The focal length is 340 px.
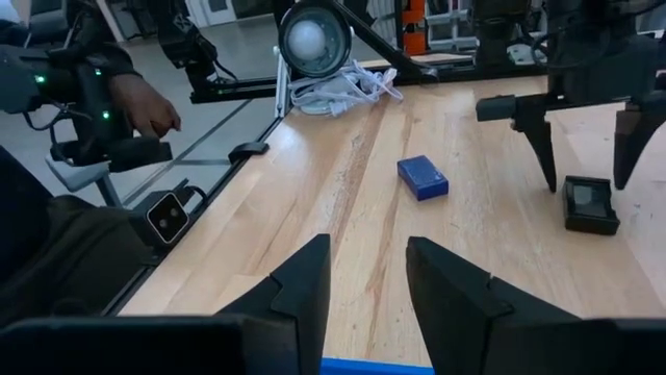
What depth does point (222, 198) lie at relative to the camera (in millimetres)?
429

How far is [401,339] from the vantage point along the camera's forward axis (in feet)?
0.770

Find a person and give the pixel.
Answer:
(126,104)

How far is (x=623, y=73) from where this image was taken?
0.785ft

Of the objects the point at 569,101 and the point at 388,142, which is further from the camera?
the point at 388,142

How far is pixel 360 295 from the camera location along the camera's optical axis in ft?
0.889

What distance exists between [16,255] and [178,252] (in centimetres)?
39.8

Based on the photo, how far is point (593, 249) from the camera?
265 millimetres

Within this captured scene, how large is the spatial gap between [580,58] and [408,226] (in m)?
0.194

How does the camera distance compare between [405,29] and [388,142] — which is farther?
[405,29]

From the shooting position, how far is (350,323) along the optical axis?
0.252 metres

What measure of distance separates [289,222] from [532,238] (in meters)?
0.232

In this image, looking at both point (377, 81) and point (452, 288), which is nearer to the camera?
point (452, 288)

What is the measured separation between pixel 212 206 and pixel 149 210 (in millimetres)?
86

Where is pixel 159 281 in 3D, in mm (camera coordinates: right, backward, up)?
(-171, -326, -91)

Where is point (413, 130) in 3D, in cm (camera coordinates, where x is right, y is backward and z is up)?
(11.5, -48.5, 8.4)

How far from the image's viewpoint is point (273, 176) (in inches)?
17.80

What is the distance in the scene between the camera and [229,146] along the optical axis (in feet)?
8.614
